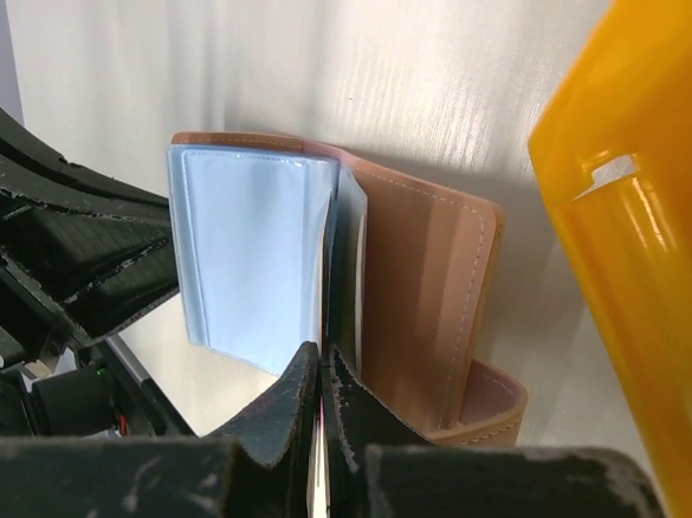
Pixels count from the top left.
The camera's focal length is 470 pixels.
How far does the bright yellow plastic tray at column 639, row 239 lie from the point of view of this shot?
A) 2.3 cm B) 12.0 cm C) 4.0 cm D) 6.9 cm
D) 6.9 cm

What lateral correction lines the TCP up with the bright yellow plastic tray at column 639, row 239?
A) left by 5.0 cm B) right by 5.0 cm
B) right by 5.0 cm

